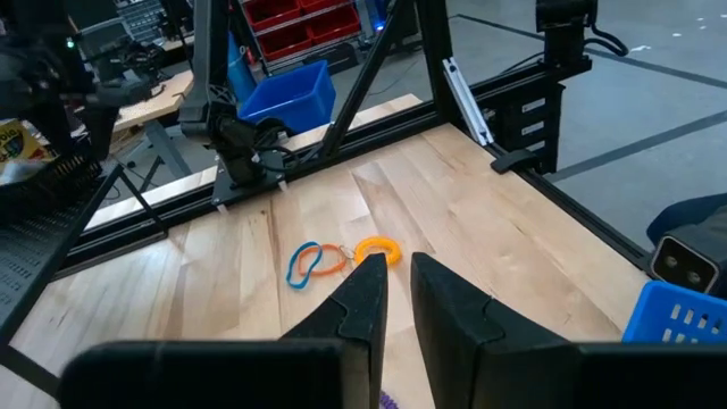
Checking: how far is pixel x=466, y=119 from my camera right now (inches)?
Somewhere near 22.7 inches.

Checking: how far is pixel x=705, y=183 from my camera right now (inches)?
Somewhere near 56.9 inches.

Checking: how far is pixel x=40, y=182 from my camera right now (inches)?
Somewhere near 16.1 inches.

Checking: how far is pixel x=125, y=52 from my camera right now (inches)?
Somewhere near 76.0 inches.

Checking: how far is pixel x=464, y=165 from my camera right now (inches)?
Somewhere near 20.9 inches.

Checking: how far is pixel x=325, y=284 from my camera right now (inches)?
Somewhere near 16.4 inches.

